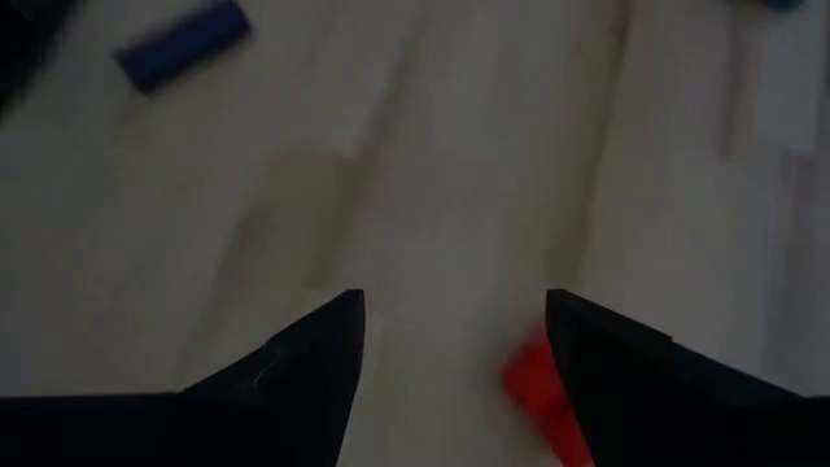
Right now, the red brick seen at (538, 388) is 10.6 cm from the gripper tips.
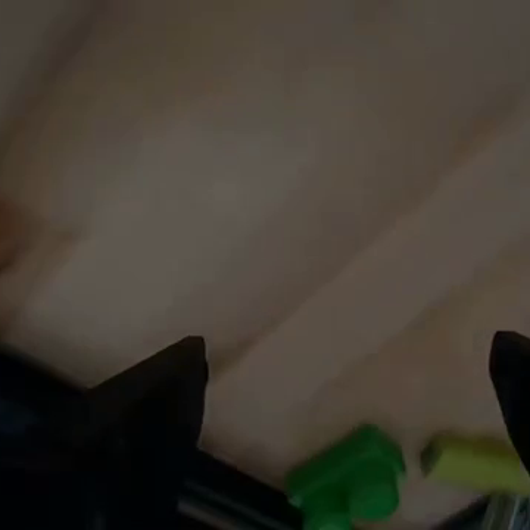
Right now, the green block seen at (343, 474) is 17.1 cm from the gripper tips.
